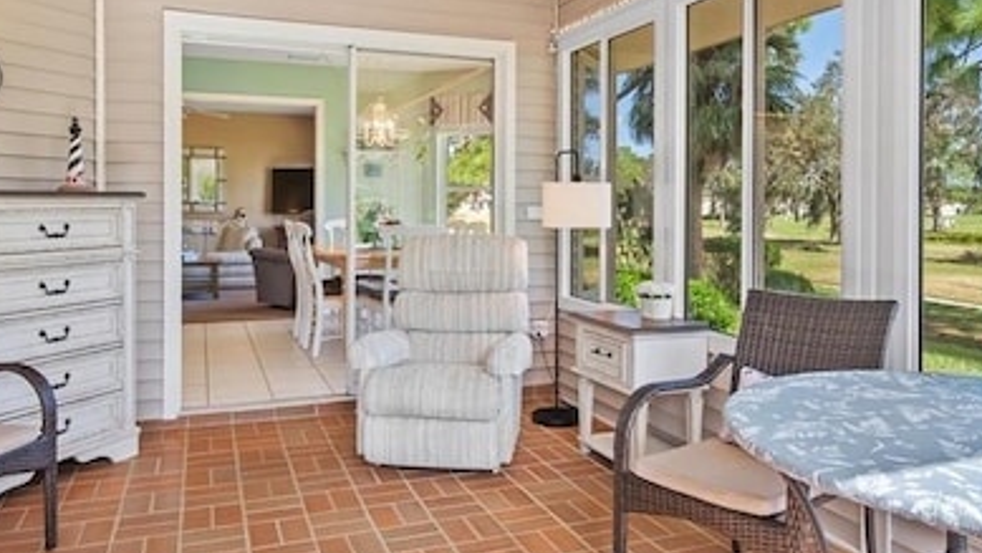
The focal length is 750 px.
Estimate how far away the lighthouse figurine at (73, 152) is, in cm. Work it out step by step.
Opposite edges: (80, 116), (72, 188)
True span ≈ 36.4 cm
Apparent span = √((80 − 72)² + (188 − 116)²) = 72 px
Depth = focal length × true span / apparent span = 750 × 36.4 / 72 = 379.2 cm
